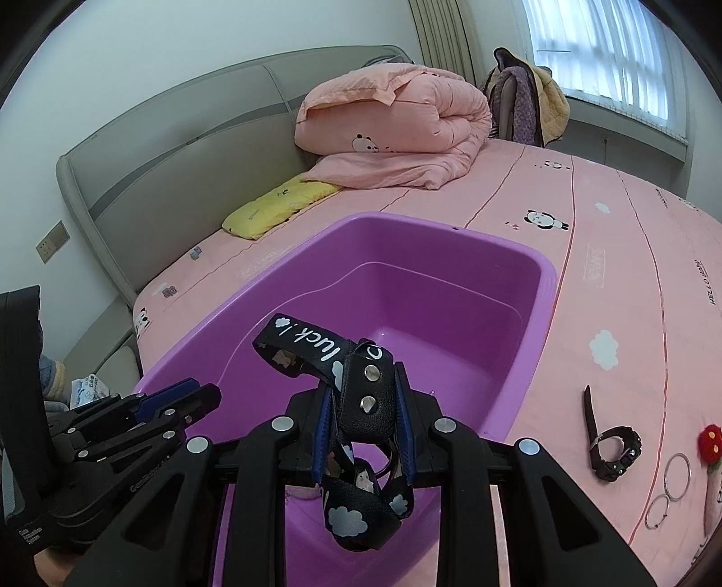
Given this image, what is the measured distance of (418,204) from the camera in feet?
2.426

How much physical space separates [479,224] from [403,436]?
2.112ft

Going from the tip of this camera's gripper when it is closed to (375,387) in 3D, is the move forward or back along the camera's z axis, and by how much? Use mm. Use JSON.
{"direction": "back", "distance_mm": 26}

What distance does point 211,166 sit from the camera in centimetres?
79.5

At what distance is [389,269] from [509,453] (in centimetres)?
30.7

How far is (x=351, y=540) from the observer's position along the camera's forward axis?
2.51 inches

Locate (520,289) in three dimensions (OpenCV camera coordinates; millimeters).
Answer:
(153, -19, 237)

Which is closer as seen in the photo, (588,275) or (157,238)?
(588,275)

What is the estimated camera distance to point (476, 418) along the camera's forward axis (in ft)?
0.984

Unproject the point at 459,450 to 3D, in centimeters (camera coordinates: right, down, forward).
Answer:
(2.6, 3.8, 6.3)

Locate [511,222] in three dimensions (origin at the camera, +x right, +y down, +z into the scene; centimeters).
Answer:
(36.4, -21.0, 59.1)

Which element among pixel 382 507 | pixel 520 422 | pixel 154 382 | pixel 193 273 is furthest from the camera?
pixel 193 273

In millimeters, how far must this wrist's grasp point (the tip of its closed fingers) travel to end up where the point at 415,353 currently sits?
275

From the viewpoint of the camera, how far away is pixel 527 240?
52.8 centimetres

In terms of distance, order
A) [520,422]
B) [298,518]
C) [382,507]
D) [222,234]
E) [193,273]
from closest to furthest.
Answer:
1. [382,507]
2. [298,518]
3. [520,422]
4. [193,273]
5. [222,234]

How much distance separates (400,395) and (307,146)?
113.1 cm

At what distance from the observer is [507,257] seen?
237 millimetres

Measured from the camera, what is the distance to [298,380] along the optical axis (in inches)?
13.01

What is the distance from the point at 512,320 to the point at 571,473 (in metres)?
0.205

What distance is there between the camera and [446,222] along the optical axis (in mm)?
641

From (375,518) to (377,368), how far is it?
0.058 m

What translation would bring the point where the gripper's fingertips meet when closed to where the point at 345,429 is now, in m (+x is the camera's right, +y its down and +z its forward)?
(-0.007, 0.007, -0.037)

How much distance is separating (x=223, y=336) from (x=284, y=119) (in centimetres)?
105.3

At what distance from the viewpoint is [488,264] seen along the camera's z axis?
0.845 feet

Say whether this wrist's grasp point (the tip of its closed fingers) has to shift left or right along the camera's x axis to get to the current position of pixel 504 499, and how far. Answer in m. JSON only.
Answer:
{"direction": "right", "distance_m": 0.039}

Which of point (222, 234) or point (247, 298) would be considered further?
point (222, 234)

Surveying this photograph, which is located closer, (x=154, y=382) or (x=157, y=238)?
(x=154, y=382)
